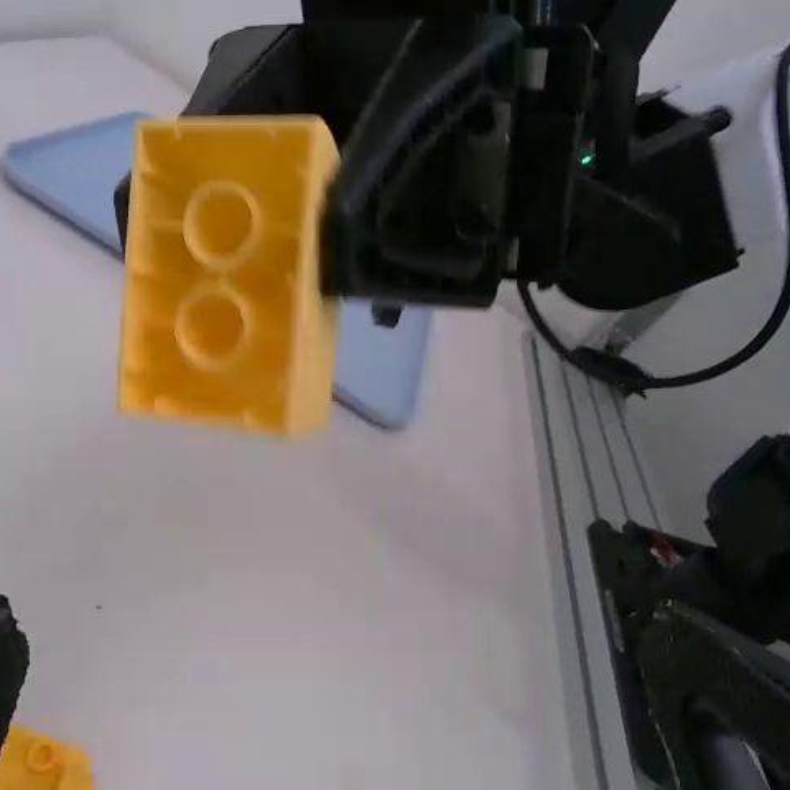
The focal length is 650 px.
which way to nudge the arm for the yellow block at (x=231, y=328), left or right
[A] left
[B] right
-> A
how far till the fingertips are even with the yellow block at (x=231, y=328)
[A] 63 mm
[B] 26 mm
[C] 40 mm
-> B
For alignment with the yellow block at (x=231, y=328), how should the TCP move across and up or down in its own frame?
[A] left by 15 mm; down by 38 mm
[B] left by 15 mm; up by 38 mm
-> B
